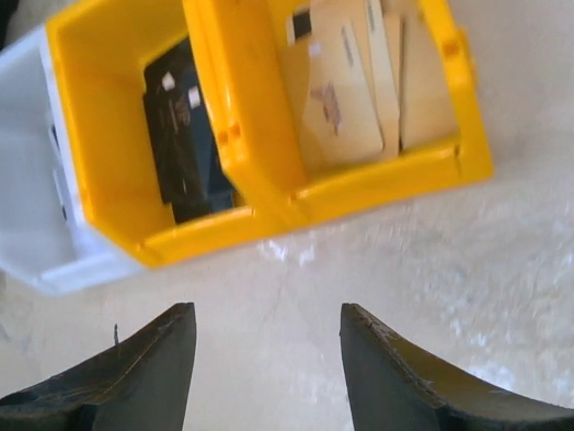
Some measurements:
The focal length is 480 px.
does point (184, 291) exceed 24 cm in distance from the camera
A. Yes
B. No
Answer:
A
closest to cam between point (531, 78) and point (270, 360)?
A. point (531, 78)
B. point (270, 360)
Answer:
A
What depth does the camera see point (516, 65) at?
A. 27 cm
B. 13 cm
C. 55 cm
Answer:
A
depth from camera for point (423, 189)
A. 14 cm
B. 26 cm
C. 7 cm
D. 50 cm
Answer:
B
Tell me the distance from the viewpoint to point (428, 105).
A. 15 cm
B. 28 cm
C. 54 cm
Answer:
B
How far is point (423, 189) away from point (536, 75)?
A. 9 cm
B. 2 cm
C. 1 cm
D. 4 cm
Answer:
A
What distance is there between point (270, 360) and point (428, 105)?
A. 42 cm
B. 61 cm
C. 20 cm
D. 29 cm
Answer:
C
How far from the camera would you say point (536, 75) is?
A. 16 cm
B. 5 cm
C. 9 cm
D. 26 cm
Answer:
D
